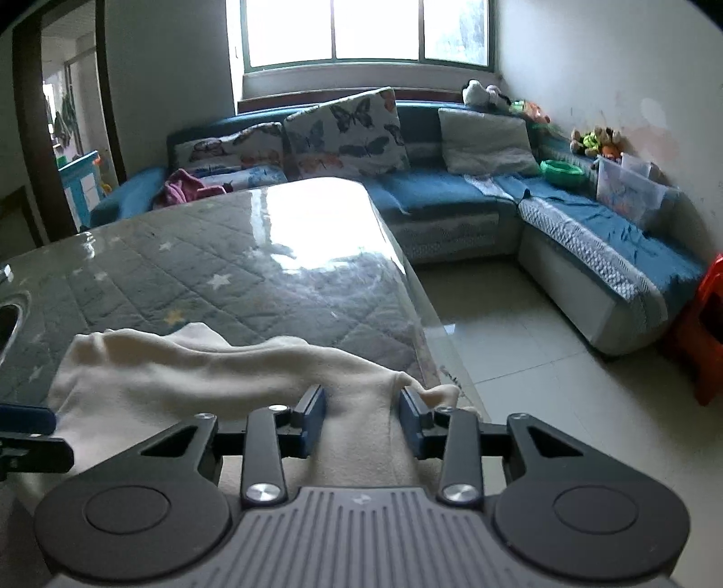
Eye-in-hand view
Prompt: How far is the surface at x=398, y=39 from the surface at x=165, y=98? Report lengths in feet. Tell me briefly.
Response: Approximately 5.9 feet.

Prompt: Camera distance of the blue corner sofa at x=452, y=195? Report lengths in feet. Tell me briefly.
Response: That's 4.5 feet.

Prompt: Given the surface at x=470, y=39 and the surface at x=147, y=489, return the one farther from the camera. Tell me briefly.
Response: I think the surface at x=470, y=39.

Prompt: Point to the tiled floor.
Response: x=520, y=344

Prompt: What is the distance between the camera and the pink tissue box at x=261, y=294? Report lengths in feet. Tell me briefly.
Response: I don't see the pink tissue box anywhere in the frame.

